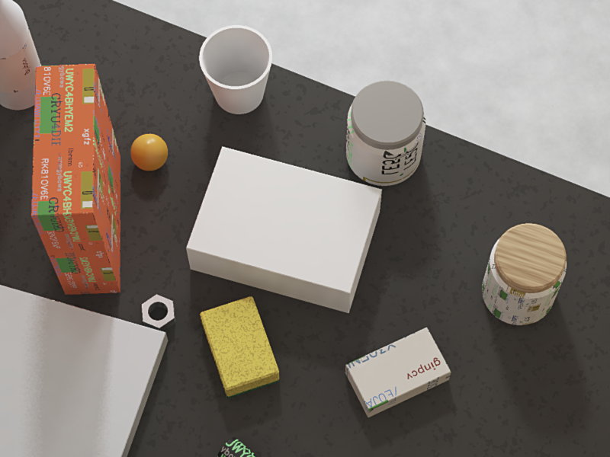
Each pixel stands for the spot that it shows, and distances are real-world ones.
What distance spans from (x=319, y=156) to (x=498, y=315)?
264 mm

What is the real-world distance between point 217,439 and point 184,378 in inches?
2.87

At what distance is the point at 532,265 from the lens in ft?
4.863

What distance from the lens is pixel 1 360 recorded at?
5.016ft

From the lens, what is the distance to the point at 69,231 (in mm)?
1431

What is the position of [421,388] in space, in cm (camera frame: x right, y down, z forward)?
(11.7, 16.2, 152.7)

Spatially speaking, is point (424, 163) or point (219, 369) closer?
point (219, 369)

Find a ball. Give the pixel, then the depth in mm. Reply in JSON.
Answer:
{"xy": [149, 152], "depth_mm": 1607}

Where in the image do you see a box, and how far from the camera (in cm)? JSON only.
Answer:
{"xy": [284, 229], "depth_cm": 154.8}

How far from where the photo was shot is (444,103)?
2433mm

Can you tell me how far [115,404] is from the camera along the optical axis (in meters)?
1.511

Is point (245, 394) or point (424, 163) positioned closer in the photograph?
point (245, 394)

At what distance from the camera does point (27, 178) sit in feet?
5.374

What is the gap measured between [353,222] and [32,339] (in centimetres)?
34.8

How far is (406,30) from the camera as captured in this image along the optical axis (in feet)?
8.154

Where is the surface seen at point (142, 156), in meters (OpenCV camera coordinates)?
(-0.172, -0.077, 1.609)

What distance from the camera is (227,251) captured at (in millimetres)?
1539

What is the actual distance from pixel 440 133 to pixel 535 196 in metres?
0.125
